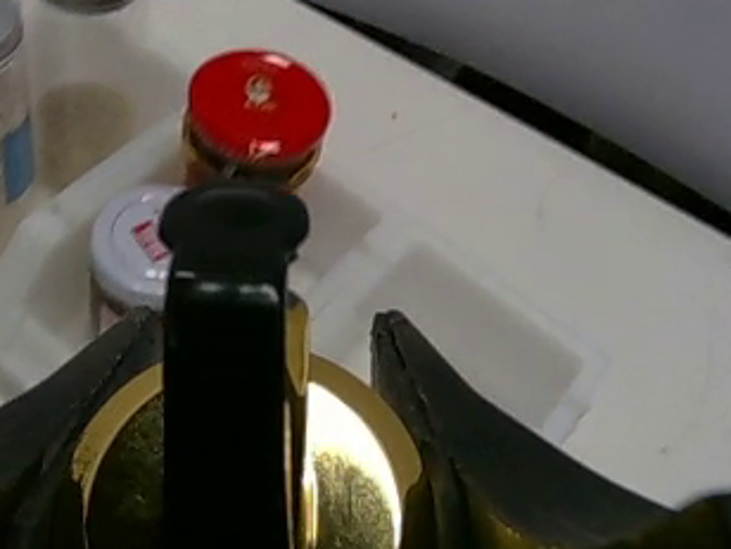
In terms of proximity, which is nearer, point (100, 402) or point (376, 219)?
point (100, 402)

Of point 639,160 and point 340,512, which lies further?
point 639,160

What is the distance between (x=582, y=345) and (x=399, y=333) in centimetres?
34.2

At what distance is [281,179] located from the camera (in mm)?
422

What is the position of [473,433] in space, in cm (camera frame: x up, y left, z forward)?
(-1.6, -1.1, 9.5)

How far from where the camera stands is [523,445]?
0.09 m

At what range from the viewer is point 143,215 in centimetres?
41.2

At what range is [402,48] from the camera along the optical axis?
695 millimetres

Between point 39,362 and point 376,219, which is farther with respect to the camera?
point 376,219

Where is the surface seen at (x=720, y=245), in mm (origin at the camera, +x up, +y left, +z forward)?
(19, -232, 624)

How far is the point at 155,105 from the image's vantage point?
52.2cm

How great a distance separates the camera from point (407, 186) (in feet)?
1.94

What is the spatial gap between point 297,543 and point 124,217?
1.131ft

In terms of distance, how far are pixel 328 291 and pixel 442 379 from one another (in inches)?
12.85

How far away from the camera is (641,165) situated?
0.68 m

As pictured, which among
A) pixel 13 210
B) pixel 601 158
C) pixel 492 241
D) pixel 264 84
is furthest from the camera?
pixel 601 158

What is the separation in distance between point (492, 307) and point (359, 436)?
1.211 ft

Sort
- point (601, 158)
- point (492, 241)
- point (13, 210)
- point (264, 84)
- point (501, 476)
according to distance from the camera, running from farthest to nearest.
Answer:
point (601, 158) → point (492, 241) → point (13, 210) → point (264, 84) → point (501, 476)

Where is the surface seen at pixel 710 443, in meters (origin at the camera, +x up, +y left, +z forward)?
(-0.094, -0.192, 0.536)

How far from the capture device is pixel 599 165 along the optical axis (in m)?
0.67

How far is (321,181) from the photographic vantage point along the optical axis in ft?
1.58

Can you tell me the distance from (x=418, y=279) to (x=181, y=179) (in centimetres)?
13.1

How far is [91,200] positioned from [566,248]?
30.1 centimetres
